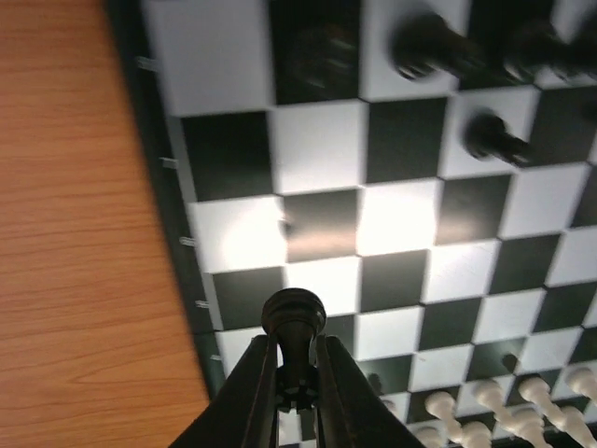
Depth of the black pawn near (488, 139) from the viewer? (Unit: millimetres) Estimated at 127 mm.
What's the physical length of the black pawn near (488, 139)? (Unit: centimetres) Maybe 2.3 cm.
